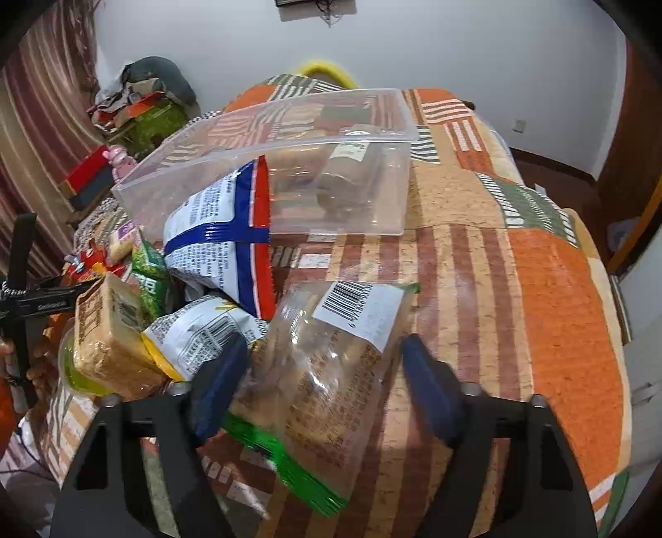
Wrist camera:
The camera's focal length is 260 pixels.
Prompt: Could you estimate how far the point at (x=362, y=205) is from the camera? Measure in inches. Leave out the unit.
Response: 6.0

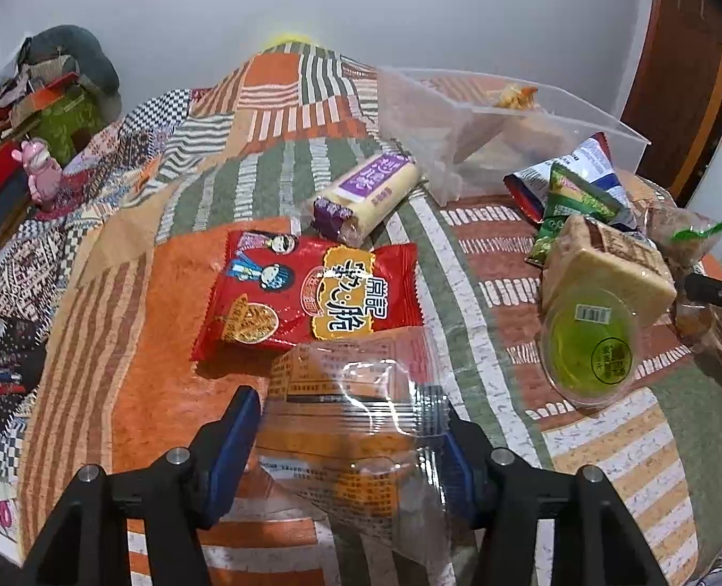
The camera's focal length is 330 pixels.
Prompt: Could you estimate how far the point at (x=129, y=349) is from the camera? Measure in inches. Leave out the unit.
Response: 6.7

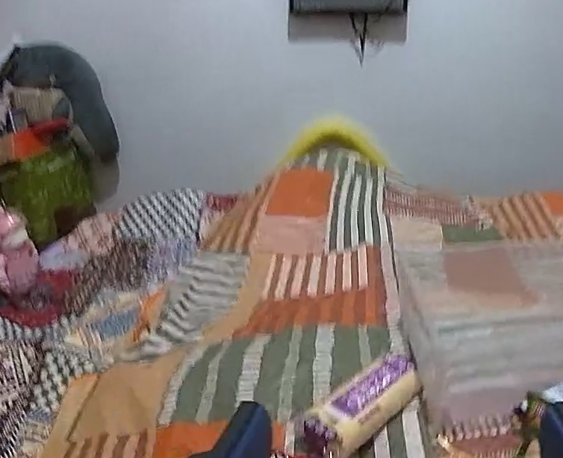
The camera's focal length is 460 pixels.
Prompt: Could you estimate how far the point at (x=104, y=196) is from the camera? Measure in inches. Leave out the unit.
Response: 72.3

